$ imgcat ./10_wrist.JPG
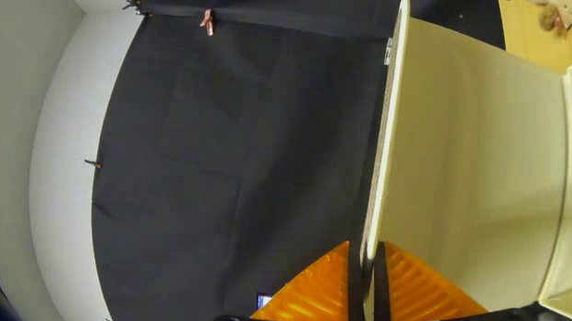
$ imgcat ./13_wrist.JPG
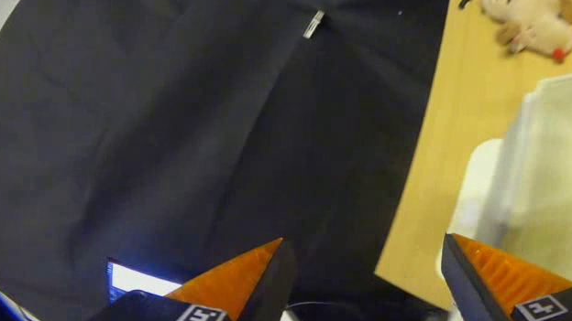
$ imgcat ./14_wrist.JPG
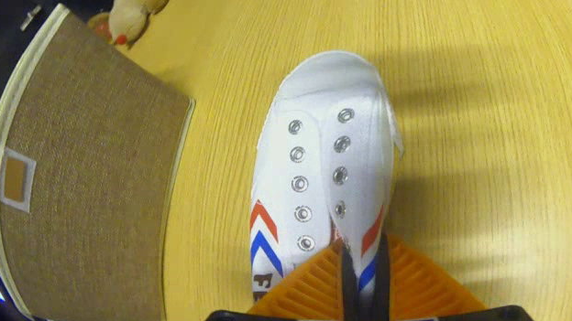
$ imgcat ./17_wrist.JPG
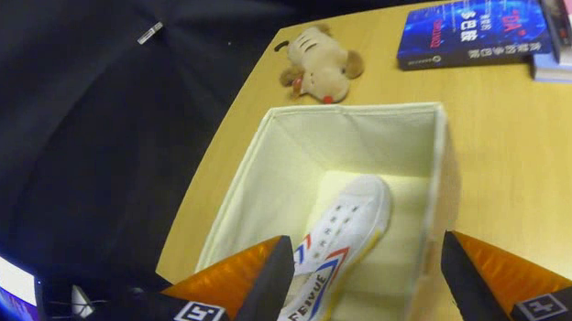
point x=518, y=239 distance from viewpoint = 24 cm
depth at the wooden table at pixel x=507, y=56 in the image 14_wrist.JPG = 15 cm
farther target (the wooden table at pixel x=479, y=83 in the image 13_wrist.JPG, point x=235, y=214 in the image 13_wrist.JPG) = point x=235, y=214 in the image 13_wrist.JPG
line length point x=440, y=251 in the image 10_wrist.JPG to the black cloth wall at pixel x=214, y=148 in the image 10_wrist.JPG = 86 cm
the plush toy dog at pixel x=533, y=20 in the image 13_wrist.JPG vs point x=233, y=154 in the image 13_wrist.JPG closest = the plush toy dog at pixel x=533, y=20 in the image 13_wrist.JPG
